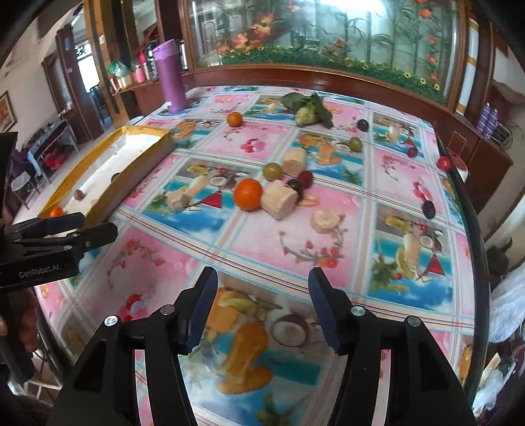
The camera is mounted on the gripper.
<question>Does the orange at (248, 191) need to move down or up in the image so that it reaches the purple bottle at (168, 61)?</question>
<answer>up</answer>
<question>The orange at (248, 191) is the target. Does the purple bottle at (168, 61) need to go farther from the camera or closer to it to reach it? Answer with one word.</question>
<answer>closer</answer>
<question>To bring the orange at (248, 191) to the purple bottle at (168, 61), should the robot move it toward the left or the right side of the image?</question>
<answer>left</answer>
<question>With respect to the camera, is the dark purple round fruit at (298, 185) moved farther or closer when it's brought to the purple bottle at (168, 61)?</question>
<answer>farther</answer>
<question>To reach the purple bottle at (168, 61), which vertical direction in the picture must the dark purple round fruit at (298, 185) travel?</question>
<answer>up</answer>
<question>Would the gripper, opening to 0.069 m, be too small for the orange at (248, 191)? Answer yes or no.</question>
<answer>no</answer>
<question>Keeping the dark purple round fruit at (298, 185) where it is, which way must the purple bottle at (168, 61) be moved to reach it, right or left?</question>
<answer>right</answer>
